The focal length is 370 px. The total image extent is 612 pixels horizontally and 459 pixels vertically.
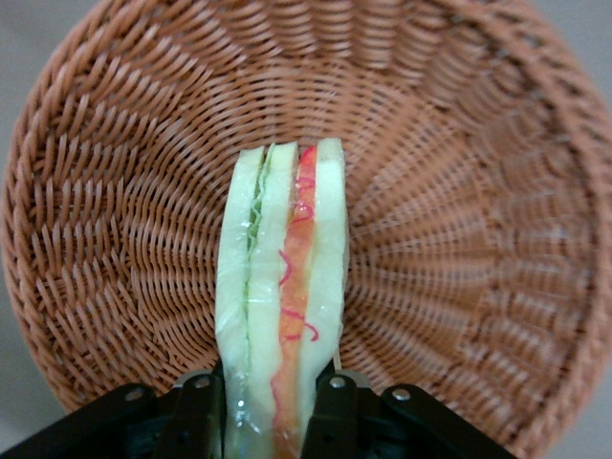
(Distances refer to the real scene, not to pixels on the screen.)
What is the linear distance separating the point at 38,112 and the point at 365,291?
0.183m

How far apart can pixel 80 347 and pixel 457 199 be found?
22.3 centimetres

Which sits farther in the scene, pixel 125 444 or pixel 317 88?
pixel 317 88

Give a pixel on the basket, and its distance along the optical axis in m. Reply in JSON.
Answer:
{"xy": [458, 191], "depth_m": 0.196}

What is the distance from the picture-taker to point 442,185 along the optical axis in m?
0.196

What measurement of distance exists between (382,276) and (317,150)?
87mm

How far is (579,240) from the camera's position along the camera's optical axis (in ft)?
0.540

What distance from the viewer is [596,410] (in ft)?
0.758

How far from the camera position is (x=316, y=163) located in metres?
0.157

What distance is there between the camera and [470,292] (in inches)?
8.22

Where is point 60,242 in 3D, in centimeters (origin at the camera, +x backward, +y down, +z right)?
(-19.7, 0.4, -13.3)

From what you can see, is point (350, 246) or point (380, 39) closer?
point (380, 39)

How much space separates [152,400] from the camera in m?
0.113

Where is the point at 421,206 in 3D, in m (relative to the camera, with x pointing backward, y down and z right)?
(-0.199, -0.015, 0.060)

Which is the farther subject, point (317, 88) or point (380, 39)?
point (317, 88)

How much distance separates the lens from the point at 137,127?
0.650 feet

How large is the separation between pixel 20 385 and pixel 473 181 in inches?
13.10

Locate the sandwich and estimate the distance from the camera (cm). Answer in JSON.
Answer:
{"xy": [281, 316], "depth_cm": 13.1}

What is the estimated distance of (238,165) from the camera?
161mm
